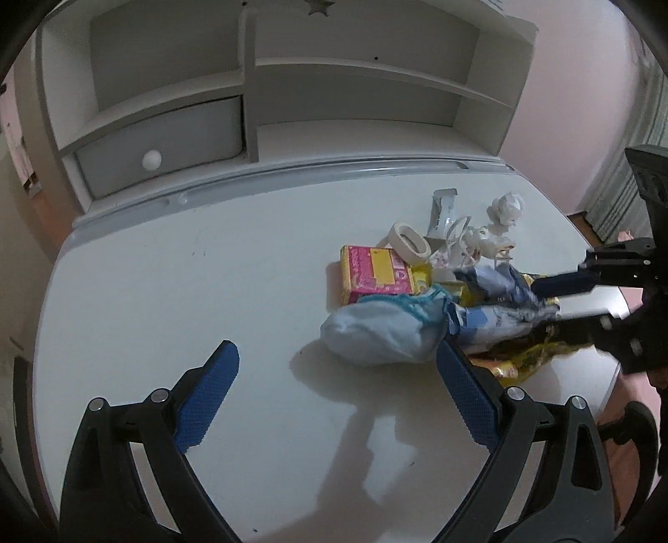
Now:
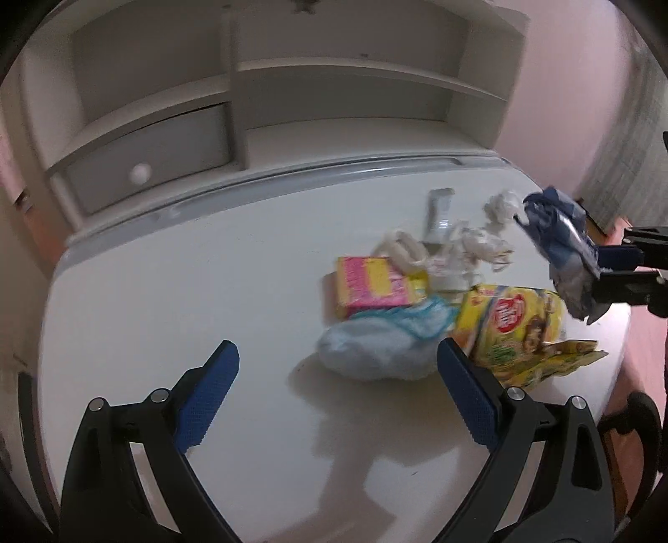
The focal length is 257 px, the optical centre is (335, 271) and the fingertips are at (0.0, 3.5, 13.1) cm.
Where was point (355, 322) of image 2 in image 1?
[362, 305]
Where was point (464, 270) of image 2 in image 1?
[465, 264]
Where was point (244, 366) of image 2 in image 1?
[246, 359]
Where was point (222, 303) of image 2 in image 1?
[227, 290]
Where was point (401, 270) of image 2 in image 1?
[404, 261]
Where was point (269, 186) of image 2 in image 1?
[278, 179]
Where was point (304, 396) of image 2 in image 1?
[306, 382]
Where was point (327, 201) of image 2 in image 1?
[334, 195]
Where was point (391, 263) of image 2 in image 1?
[395, 254]
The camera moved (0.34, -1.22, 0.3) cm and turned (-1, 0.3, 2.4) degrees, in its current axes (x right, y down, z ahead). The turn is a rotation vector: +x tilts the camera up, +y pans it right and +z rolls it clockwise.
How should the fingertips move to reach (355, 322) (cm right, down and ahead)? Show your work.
Same point in image 1: (362, 305)
Lens distortion: small
Corrected for the turn = (362, 305) rotated by (1, -0.3, -2.4) degrees = (362, 299)
Disparity in y = 299 - 322 = -23 px
Pixels from centre = 299 - 271 = 28 px
Depth = (focal length * move down - pixels from centre * move ahead) / disparity = (257 * (-1.22) - 28 * 0.3) / (-23) = (-313.54 - 8.4) / (-23) = -321.94 / (-23) = 14.0 cm
Right of the camera = (x - centre x) * depth / focal length = (355 - 335) * 14.0 / 257 = 1.1 cm
Down from the camera = (y - centre y) * depth / focal length = (322 - 271) * 14.0 / 257 = 2.8 cm
Offset = (right, down, depth) - fingertips = (1.1, 2.8, 14.0) - (0.0, 3.5, 13.1) = (1.1, -0.7, 0.9) cm
Is that point where the fingertips would close? maybe
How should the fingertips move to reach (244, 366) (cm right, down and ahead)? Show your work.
Same point in image 1: (246, 359)
Lens distortion: too large to triangulate
Depth by eye ~ 14.9 cm
Right of the camera ~ -5.8 cm
Down from the camera ~ 6.1 cm
Offset = (right, down, depth) - fingertips = (-5.8, 6.1, 14.9) - (0.0, 3.5, 13.1) = (-5.8, 2.6, 1.8) cm
Is that point where the fingertips would close? no
